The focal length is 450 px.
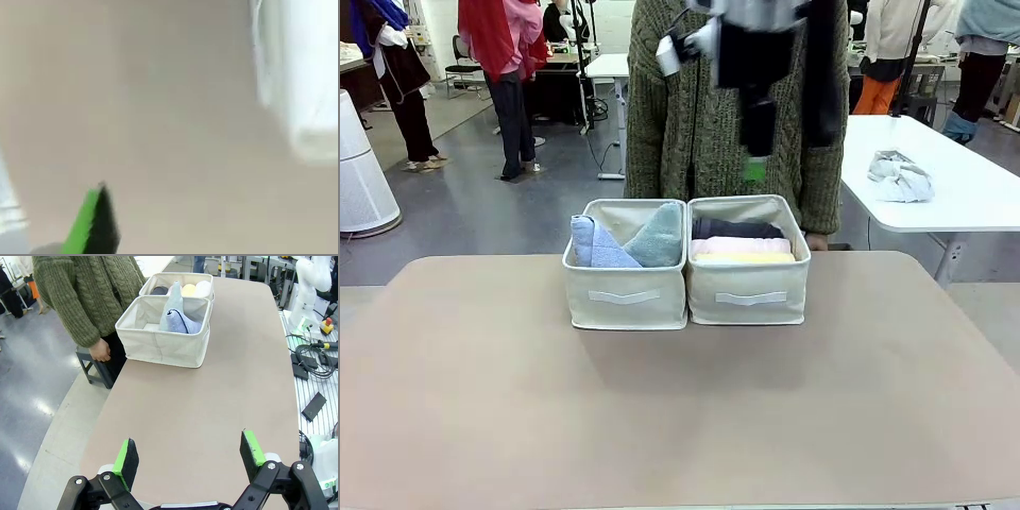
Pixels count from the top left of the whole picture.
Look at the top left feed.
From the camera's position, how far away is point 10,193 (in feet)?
2.47

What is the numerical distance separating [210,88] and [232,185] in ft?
0.45

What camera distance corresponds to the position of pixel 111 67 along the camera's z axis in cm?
49.8

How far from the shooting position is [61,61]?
1.621 ft

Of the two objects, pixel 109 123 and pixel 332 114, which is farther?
pixel 109 123

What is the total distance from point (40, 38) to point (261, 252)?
41.4 centimetres

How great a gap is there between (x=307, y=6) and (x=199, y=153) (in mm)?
251

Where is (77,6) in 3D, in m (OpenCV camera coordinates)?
(-0.100, -0.126, 0.466)

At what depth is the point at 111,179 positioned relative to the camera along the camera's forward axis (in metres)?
0.56

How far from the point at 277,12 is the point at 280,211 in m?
0.32

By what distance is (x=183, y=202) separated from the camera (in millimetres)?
582

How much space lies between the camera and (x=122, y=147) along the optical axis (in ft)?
1.78

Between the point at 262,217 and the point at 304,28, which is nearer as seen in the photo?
the point at 304,28

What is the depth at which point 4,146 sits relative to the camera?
544 mm

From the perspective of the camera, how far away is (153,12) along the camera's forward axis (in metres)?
0.47

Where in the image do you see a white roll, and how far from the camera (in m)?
(311,29), 0.357 m

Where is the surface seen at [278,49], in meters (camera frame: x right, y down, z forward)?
(0.091, -0.064, 0.364)

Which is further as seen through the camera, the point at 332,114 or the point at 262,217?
the point at 262,217
